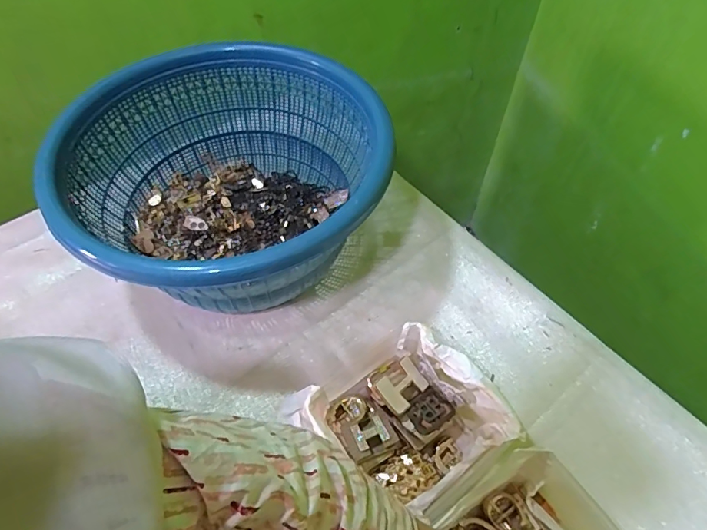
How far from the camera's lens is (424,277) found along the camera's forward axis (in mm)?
655

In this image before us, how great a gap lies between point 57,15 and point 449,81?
0.887m

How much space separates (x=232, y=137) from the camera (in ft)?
2.375

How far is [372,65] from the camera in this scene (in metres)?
1.115

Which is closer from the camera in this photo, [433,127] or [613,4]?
[613,4]

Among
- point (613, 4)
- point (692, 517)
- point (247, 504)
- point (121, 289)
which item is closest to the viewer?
point (247, 504)

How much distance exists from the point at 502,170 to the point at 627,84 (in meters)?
0.503

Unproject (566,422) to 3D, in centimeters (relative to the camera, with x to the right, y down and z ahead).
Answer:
(24.4, 18.1, 53.5)

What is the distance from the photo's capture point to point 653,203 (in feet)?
3.039

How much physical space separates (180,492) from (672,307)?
3.342ft

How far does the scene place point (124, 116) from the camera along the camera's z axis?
61.8 cm

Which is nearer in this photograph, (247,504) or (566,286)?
(247,504)

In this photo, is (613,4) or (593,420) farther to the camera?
(613,4)

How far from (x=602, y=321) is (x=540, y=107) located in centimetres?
55.5

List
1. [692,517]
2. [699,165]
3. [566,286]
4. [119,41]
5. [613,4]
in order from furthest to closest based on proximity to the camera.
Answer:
[566,286], [119,41], [613,4], [699,165], [692,517]

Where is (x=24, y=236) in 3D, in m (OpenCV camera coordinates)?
(-0.481, -0.041, 0.682)

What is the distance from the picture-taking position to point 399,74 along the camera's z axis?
1.159 metres

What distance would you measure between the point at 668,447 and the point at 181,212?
670 millimetres

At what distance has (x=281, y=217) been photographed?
0.635 m

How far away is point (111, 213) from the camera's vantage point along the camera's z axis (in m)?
0.591

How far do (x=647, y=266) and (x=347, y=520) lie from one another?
0.935m

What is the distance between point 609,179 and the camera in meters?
1.025

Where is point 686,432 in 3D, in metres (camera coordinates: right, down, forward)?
(0.376, 0.190, 0.527)
